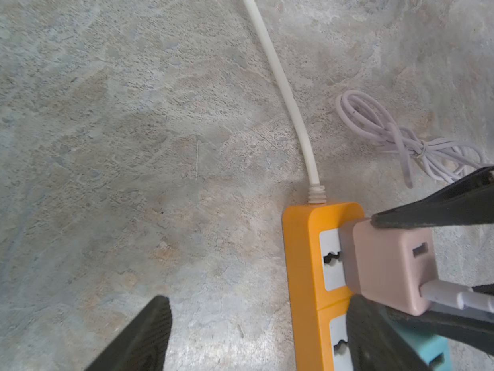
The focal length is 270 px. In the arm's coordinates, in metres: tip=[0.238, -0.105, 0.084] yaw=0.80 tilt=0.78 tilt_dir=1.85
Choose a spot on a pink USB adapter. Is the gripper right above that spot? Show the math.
Pink USB adapter: pixel (389, 266)
Where the gripper would land: (207, 265)
Gap right in the picture ≈ 0.088 m
Gap up in the picture ≈ 0.002 m
Picture right, in the arm's axes = (cos(yaw), sin(yaw)) = (cos(0.80), sin(0.80)) = (0.697, 0.717)
Picture up, in the arm's axes = (-sin(yaw), cos(yaw)) = (-0.717, 0.697)
Move = gap right × picture right + gap up × picture up = 0.088 × (0.697, 0.717) + 0.002 × (-0.717, 0.697) = (0.060, 0.064) m
Target = tip + move = (0.238, -0.105) + (0.060, 0.064) = (0.298, -0.041) m
Length of the move = √(0.060² + 0.064²) = 0.088 m
Lined up (within 0.02 m)? 0.088 ≥ 0.02, so no
